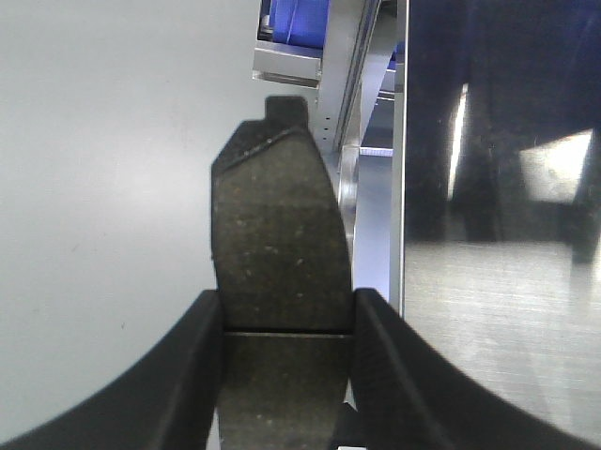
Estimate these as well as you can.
* **depth at the surface at (x=146, y=198):** 114.7 cm.
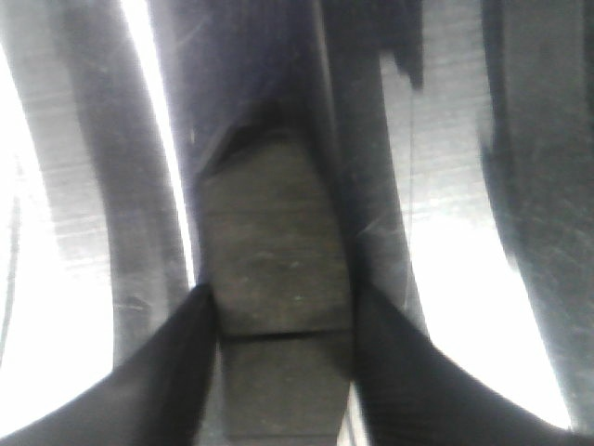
* **depth at the surface at (x=114, y=98):** 11.2 cm.
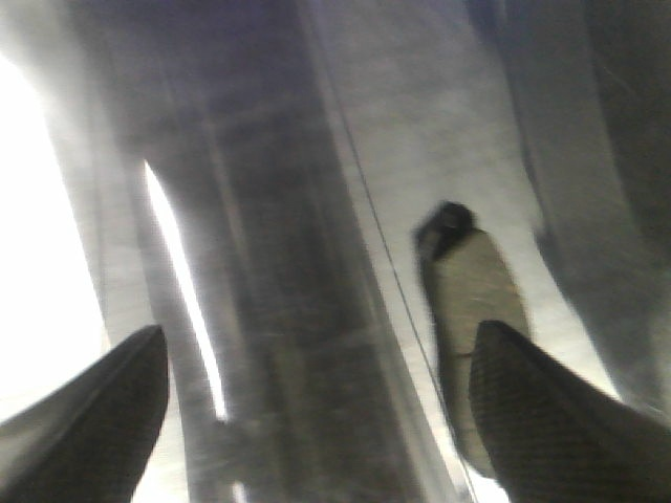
* **depth at the surface at (x=600, y=248):** 24.0 cm.
